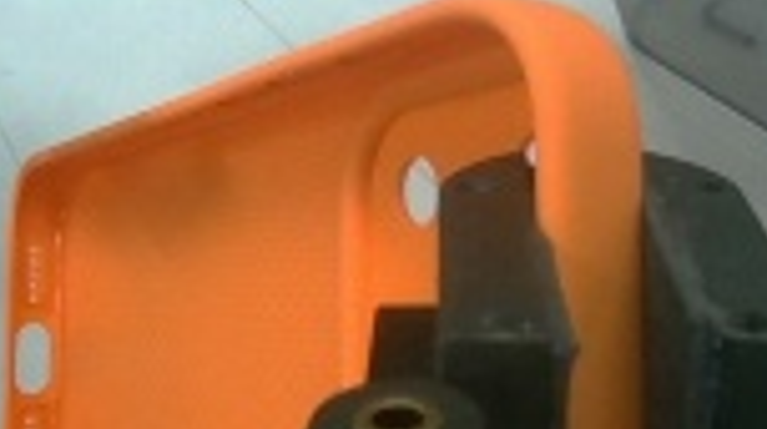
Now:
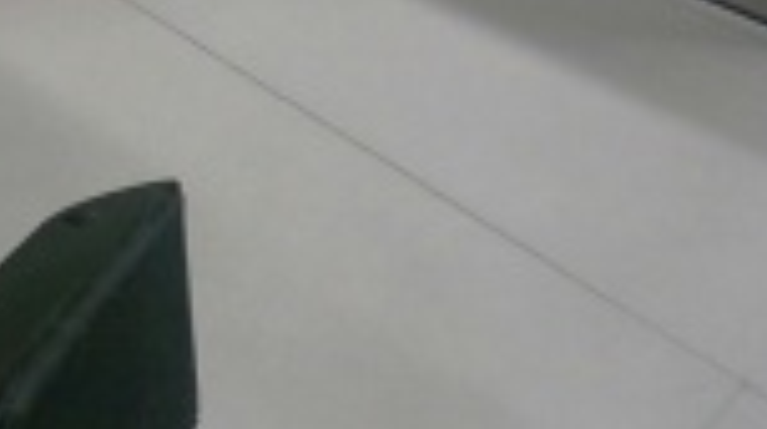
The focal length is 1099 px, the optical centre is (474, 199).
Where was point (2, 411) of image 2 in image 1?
on the gripper
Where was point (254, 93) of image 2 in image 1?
out of view
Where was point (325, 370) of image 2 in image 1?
out of view
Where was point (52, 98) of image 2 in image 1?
out of view
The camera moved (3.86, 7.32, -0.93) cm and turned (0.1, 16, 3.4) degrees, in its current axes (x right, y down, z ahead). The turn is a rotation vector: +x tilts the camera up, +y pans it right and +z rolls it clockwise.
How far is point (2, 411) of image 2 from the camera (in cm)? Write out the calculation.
In image 1: it moves with the camera, so can't triangulate
Depth ~ 6.3 cm
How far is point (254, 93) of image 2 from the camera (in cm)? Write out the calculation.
In image 1: out of view, so can't triangulate
Depth ~ 21.2 cm
